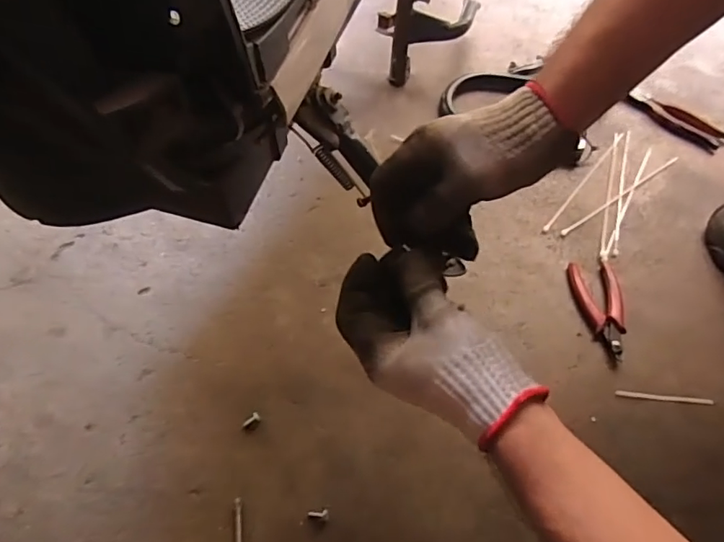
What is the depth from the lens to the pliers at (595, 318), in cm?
56.4
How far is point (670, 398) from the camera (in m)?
0.508
